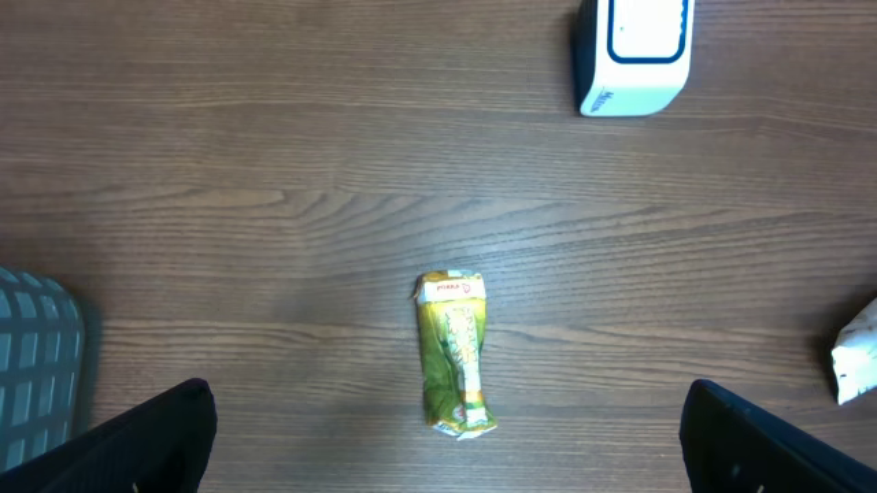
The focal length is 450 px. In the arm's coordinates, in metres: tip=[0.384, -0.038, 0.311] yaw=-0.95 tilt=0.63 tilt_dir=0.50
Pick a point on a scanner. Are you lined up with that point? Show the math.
Scanner: pixel (633, 51)
Where the gripper would land if it went straight down: (408, 342)
Error right in the image ≈ 0.190 m
Error up in the image ≈ 0.257 m
Image right, in the arm's axes = (cos(yaw), sin(yaw)) = (cos(-0.95), sin(-0.95)) = (0.582, -0.813)
Image up, in the arm's axes = (-sin(yaw), cos(yaw)) = (0.813, 0.582)
Move = error right × image right + error up × image up = 0.190 × (0.582, -0.813) + 0.257 × (0.813, 0.582) = (0.320, -0.005) m
Goal = tip + move = (0.384, -0.038) + (0.320, -0.005) = (0.704, -0.043) m
Length of the move = √(0.320² + (-0.005)²) = 0.320 m
Lined up (within 0.02 m)? 0.320 ≥ 0.02, so no
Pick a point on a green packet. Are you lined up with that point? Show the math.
Green packet: pixel (455, 352)
Where the gripper would land if it went straight down: (408, 342)
Error right in the image ≈ 0.037 m
Error up in the image ≈ -0.005 m
Image right, in the arm's axes = (cos(yaw), sin(yaw)) = (cos(-0.95), sin(-0.95)) = (0.582, -0.813)
Image up, in the arm's axes = (-sin(yaw), cos(yaw)) = (0.813, 0.582)
Move = error right × image right + error up × image up = 0.037 × (0.582, -0.813) + (-0.005) × (0.813, 0.582) = (0.017, -0.033) m
Goal = tip + move = (0.384, -0.038) + (0.017, -0.033) = (0.401, -0.071) m
Length of the move = √(0.017² + (-0.033)²) = 0.037 m
Lined up (within 0.02 m)? 0.037 ≥ 0.02, so no
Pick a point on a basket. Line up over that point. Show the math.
Basket: pixel (33, 358)
Where the gripper would land if it went straight down: (408, 342)
Error right in the image ≈ -0.261 m
Error up in the image ≈ -0.010 m
Image right, in the arm's axes = (cos(yaw), sin(yaw)) = (cos(-0.95), sin(-0.95)) = (0.582, -0.813)
Image up, in the arm's axes = (-sin(yaw), cos(yaw)) = (0.813, 0.582)
Move = error right × image right + error up × image up = -0.261 × (0.582, -0.813) + (-0.010) × (0.813, 0.582) = (-0.160, 0.206) m
Goal = tip + move = (0.384, -0.038) + (-0.160, 0.206) = (0.224, 0.168) m
Length of the move = √((-0.160)² + 0.206²) = 0.261 m
Lined up before the move (within 0.02 m)? 0.261 ≥ 0.02, so no
